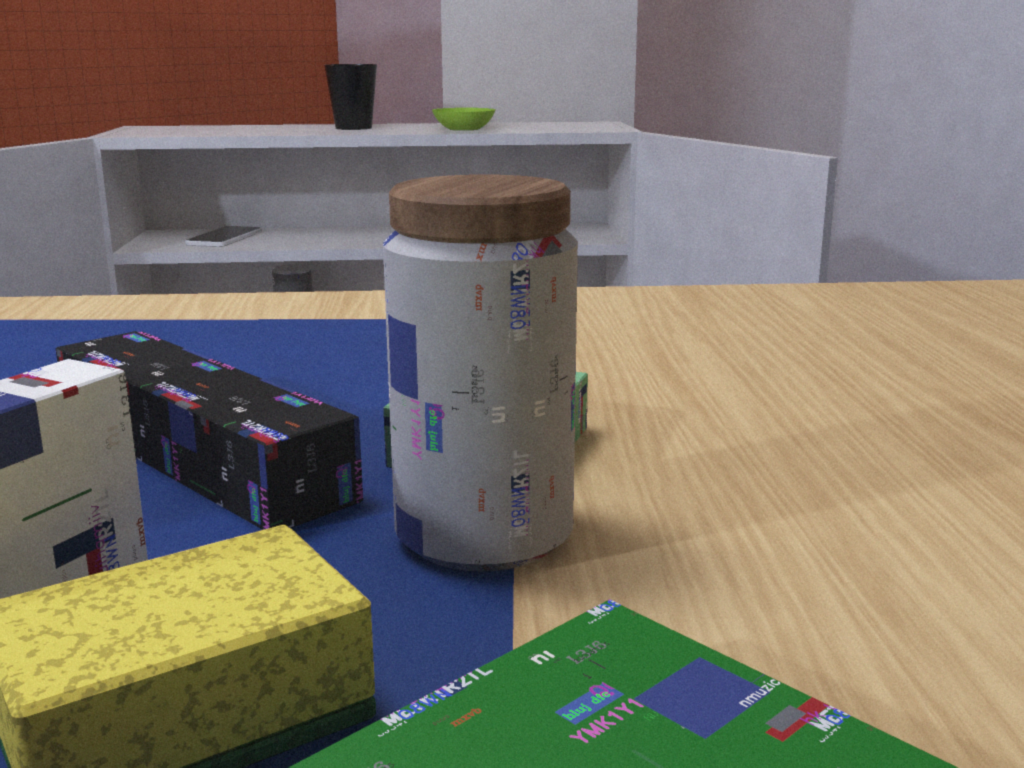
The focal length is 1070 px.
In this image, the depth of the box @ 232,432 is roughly 42 centimeters.
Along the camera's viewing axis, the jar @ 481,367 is 36 centimeters out.
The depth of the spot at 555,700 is 27 centimeters.
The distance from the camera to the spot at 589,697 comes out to 27 centimeters.
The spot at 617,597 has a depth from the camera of 37 centimeters.
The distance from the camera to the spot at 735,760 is 25 centimeters.
